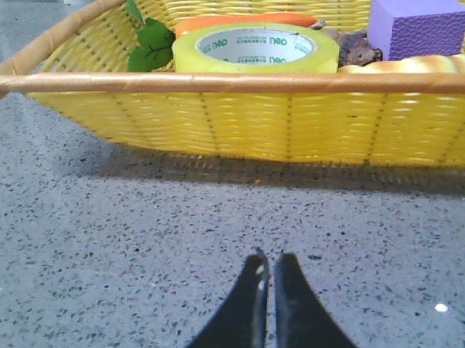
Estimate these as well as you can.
Query: In 'from the camera, the yellow tape roll at (255, 50) is on the ___ of the purple block at (417, 23)', which option is incorrect, left or right?
Result: Right
Query: For the purple block at (417, 23) to be deleted by the crop, which half of the frame should be trimmed off, right or left?
Result: Right
